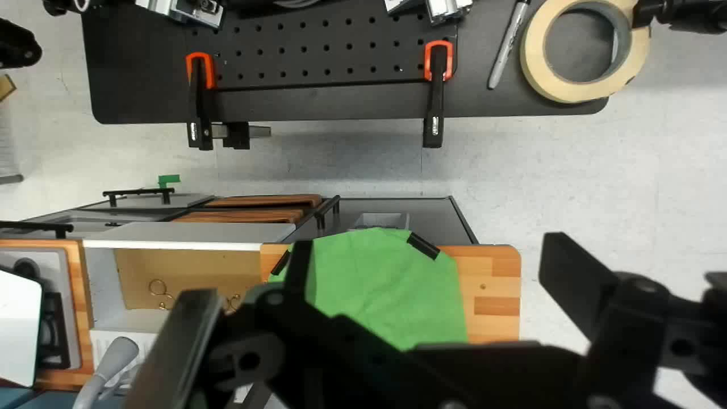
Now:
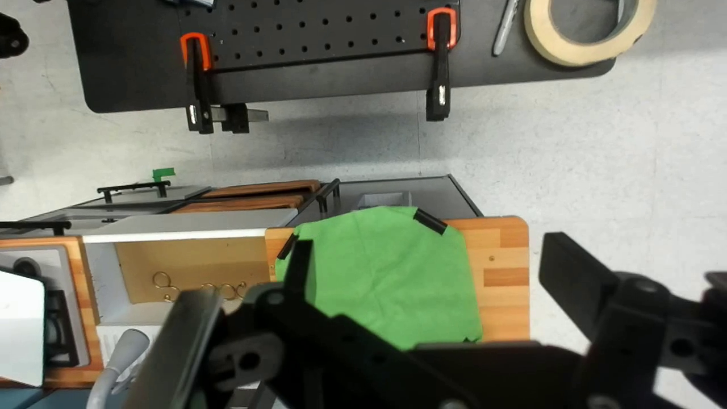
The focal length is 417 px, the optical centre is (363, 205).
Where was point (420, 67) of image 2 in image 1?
[416, 96]
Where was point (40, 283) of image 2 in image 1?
[37, 284]
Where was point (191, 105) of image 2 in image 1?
[192, 123]
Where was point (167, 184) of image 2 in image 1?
[171, 191]
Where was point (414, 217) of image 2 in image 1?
[408, 241]
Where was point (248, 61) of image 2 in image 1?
[250, 81]
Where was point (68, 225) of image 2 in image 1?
[70, 228]
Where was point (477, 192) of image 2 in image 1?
[477, 215]
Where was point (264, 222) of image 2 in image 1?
[261, 236]
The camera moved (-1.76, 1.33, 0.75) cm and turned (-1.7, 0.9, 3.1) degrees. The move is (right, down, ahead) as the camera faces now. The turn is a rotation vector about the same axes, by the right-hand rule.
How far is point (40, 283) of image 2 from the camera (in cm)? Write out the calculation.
In image 1: (37, 284)
Lens distortion: small
Corrected for the turn = (37, 284) rotated by (1.7, -0.9, -3.1) degrees = (33, 290)
Shift in x = 33 - 40 = -7 px, too small to triangulate
Depth ≈ 65.8 cm
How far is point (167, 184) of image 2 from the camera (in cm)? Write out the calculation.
In image 1: (171, 191)
Lens distortion: small
Corrected for the turn = (171, 191) rotated by (1.7, -0.9, -3.1) degrees = (162, 189)
Shift in x = 162 - 167 = -5 px, too small to triangulate
Depth ≈ 118.0 cm
